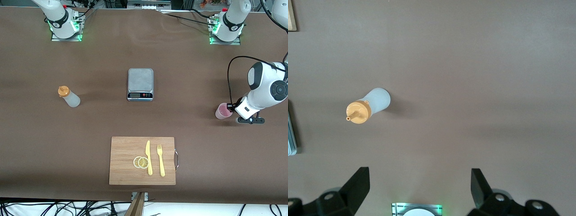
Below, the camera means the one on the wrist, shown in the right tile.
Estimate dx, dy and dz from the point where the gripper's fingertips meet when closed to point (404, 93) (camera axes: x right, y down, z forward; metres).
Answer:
(-0.080, -0.107, 0.386)

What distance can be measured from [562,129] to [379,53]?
0.627 meters

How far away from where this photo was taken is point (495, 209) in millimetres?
93

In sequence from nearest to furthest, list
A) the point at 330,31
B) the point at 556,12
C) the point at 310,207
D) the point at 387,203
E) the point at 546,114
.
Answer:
the point at 310,207
the point at 556,12
the point at 330,31
the point at 546,114
the point at 387,203

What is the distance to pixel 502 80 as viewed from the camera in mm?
524

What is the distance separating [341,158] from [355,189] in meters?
0.588

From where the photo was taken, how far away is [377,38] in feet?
1.664

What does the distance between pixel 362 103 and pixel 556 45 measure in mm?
548

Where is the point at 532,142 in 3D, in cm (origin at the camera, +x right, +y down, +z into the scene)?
(32.9, 11.2, 57.5)

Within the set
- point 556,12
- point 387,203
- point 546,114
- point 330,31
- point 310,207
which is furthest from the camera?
point 387,203

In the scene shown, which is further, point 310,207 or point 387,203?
point 387,203

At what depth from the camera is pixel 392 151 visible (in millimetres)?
608

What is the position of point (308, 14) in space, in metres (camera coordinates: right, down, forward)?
(-0.360, -0.272, 0.499)

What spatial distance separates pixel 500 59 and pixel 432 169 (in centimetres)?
42.6

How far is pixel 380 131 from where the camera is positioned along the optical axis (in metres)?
0.589

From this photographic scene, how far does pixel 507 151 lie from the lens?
0.588 meters

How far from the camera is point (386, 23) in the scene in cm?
49.5

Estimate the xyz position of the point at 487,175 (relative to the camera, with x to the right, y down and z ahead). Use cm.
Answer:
(19.2, 23.9, 61.7)

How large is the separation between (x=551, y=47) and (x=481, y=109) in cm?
26.2

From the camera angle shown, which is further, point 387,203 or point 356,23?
point 387,203

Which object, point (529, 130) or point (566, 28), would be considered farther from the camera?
point (529, 130)

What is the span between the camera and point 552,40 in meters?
0.487

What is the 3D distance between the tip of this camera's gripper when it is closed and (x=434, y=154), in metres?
0.452

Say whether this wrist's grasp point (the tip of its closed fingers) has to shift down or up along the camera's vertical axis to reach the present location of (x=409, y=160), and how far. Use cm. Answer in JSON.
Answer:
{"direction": "down", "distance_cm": 12.3}

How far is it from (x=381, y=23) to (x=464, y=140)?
44.3 centimetres

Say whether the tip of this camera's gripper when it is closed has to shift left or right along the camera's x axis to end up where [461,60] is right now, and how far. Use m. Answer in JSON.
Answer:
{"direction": "right", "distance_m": 0.096}

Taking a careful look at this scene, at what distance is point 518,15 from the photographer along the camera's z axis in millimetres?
474
